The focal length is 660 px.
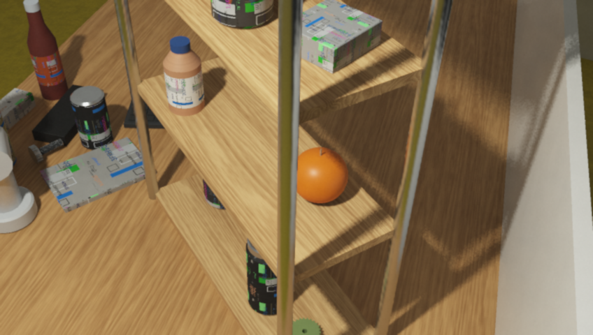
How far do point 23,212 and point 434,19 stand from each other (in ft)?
2.82

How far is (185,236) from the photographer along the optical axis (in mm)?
1190

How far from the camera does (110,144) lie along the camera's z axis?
1380 millimetres

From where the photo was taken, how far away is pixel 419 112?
2.423 feet

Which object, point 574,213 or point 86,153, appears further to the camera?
point 86,153

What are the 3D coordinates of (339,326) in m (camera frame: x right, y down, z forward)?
(0.068, 0.254, 1.053)

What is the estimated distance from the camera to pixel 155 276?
3.738 feet

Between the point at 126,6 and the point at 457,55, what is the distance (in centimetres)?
95.6

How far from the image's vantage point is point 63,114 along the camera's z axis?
56.21 inches

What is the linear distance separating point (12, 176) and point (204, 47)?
2.179ft

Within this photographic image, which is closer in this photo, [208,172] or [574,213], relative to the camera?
[574,213]

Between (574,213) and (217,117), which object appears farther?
(217,117)

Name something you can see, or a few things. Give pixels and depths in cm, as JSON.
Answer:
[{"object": "bottle", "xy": [45, 54], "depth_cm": 142.9}, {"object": "can", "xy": [91, 117], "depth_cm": 132.2}, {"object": "bolt", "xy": [43, 150], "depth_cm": 134.2}, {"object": "book", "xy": [94, 174], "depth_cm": 131.2}]

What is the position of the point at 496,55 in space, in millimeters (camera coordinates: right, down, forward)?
(509, -286, 1693)

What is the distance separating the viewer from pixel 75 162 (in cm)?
133.5

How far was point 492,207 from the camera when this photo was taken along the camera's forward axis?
1282 mm

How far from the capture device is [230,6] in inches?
28.87

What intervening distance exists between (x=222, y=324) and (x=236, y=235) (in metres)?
0.18
